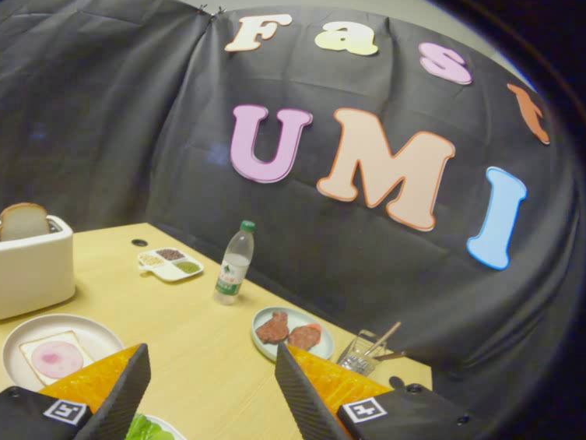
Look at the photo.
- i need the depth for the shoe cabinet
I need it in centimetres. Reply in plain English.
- I can't find the shoe cabinet in this picture.
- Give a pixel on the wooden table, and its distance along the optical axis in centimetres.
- <214, 396>, 29.2 cm
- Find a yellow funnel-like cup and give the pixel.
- I don't see any yellow funnel-like cup in this image.
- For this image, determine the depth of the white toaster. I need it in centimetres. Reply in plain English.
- Looking through the camera, the white toaster is about 21.0 cm away.
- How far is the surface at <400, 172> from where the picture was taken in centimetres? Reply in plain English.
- The camera sees the surface at <400, 172> at a depth of 65.7 cm.
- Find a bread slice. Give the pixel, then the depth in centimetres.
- <39, 350>, 17.5 cm
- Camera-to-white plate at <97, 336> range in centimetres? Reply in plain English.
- From the lens, the white plate at <97, 336> is about 28.2 cm away.
